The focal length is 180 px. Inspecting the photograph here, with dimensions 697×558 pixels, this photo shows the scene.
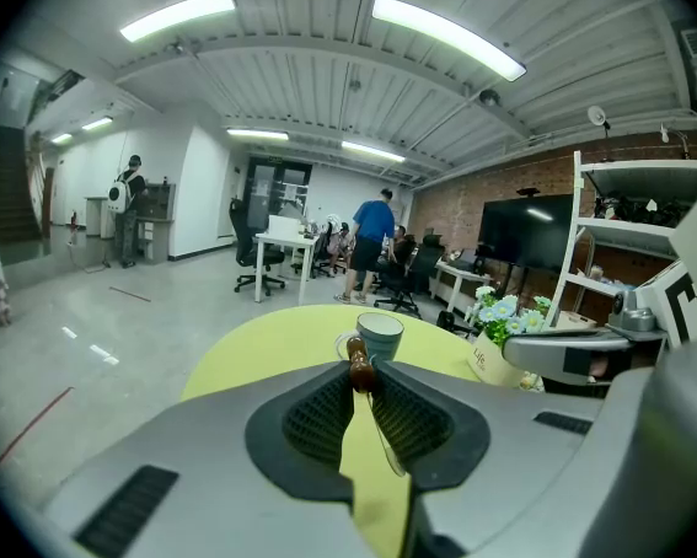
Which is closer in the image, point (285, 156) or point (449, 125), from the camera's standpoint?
point (449, 125)

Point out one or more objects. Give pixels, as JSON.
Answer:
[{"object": "spoon", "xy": [359, 365]}]

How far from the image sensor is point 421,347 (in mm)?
458

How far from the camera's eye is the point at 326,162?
4.807 m

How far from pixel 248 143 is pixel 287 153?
1.161 meters

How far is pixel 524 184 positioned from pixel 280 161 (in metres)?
6.035

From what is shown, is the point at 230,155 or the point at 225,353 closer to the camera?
the point at 225,353

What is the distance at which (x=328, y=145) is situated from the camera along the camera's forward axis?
4146 mm

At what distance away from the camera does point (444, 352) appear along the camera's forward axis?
44.4 centimetres

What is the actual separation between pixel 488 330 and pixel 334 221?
340.7 centimetres

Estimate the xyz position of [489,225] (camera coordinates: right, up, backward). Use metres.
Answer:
(1.920, 0.724, -2.094)

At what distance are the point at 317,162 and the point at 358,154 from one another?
1394 millimetres

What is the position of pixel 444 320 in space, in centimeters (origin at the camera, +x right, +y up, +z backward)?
(116.5, -51.4, -209.6)

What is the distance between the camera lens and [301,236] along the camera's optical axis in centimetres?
223.6

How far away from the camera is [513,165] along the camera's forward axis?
6.792 feet

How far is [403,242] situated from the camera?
3220mm

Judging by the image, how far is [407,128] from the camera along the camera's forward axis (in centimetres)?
283.0

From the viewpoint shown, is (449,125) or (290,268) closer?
(449,125)
